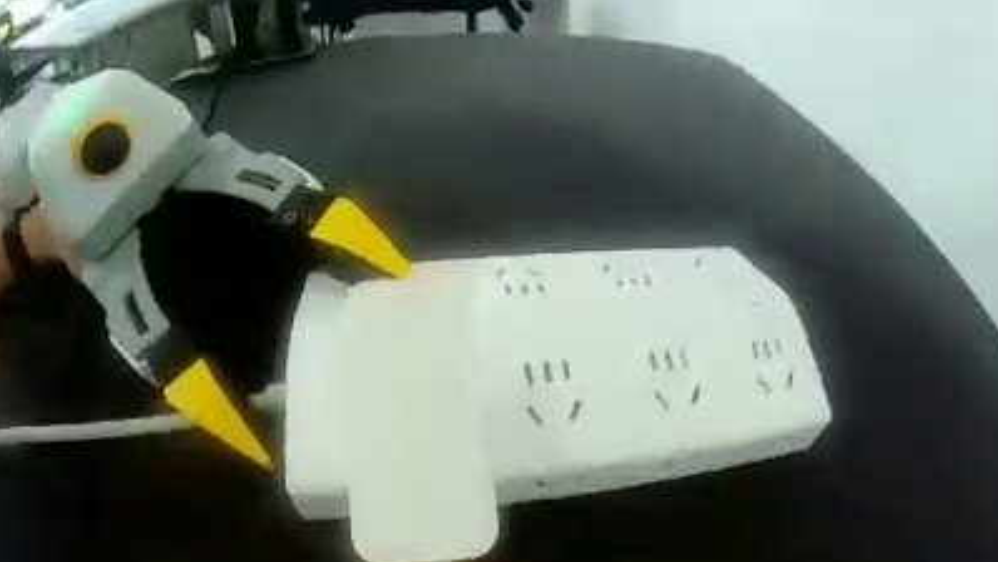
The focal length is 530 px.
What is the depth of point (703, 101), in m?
0.425
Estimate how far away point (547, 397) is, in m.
0.167
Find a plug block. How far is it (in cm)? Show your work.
Location: (412, 427)
Endpoints: (345, 428), (483, 416)
Size in pixels = sqrt((483 - 345)^2 + (428 - 416)^2) = 139 px
Actual size ≈ 3.2 cm
Distance = focal length * actual size / size in pixels = 530 * 3.2 / 139 = 12.2 cm
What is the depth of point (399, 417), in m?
0.124
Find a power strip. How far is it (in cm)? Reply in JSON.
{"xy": [645, 395], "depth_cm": 16.7}
